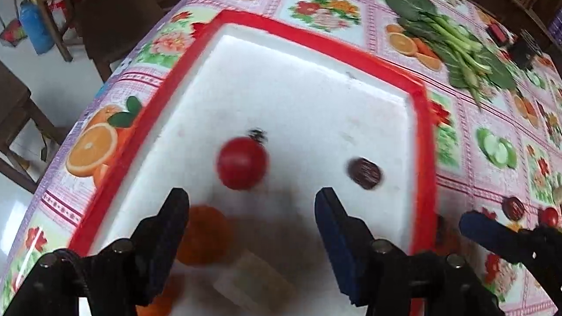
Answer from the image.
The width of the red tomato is 3.1 cm.
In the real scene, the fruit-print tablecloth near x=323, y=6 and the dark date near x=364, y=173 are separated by 22.3 cm, point to point.
